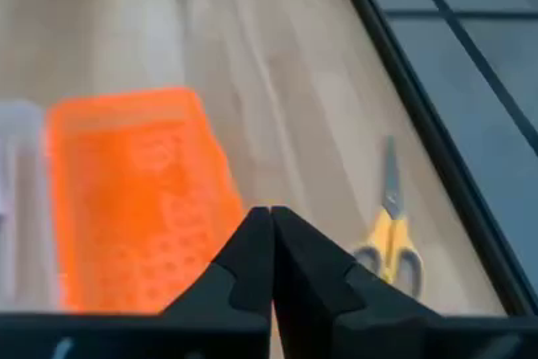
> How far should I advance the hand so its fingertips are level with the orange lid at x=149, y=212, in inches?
9.1 in more.
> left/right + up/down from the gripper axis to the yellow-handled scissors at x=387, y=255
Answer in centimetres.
It's 13.3 cm right and 15.4 cm down in the gripper's frame.
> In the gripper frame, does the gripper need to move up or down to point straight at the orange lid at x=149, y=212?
For pointing at the orange lid at x=149, y=212, the required vertical shift in the gripper's frame is down.
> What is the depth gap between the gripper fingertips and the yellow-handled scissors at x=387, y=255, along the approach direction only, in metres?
The yellow-handled scissors at x=387, y=255: 0.230 m.
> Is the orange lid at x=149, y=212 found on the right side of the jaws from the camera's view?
no
